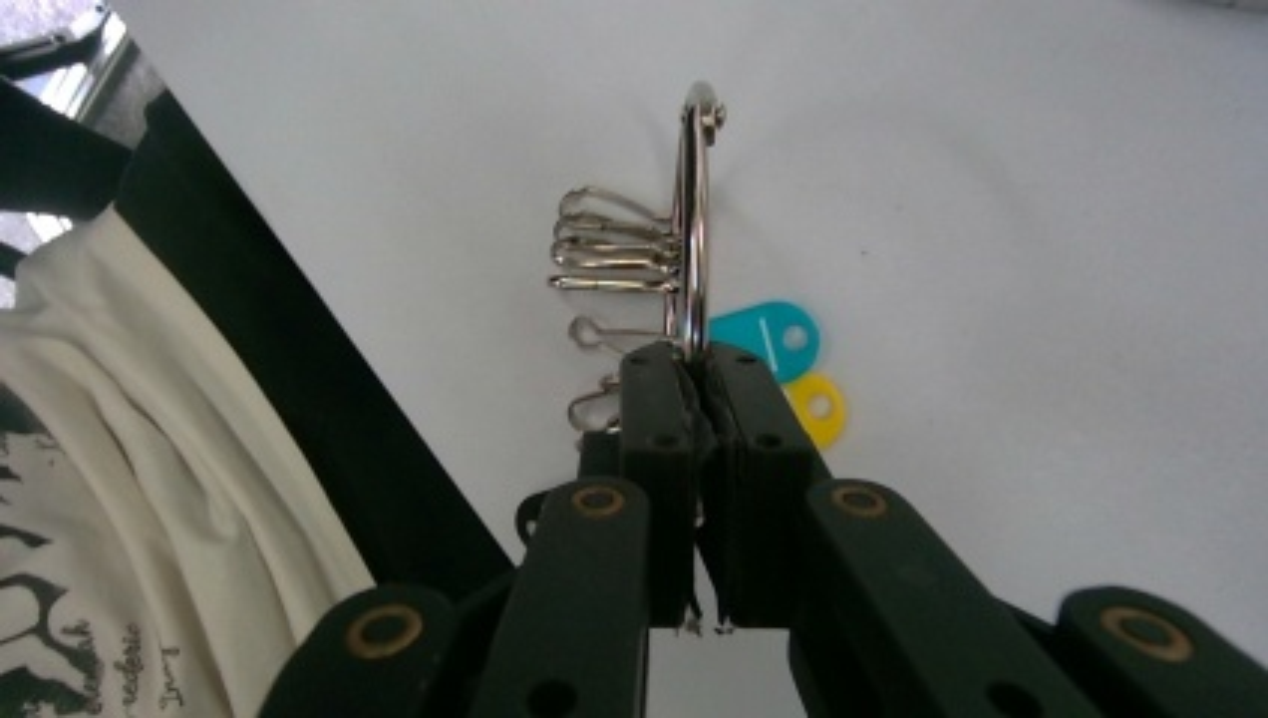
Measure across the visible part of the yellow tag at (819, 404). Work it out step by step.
Actual size: about 1.8 cm
Edges: (805, 375), (836, 437)
Size in the image = sqrt((836 - 805)^2 + (437 - 375)^2) = 69 px
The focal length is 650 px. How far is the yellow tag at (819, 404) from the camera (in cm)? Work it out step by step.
Depth = focal length * actual size / size in the image = 650 * 1.8 / 69 = 17.0 cm
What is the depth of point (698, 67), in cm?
17.4
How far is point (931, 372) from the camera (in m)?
0.16
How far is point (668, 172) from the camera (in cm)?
18.0
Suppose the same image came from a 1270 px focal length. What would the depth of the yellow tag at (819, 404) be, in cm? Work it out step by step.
Depth = focal length * actual size / size in the image = 1270 * 1.8 / 69 = 33.1 cm
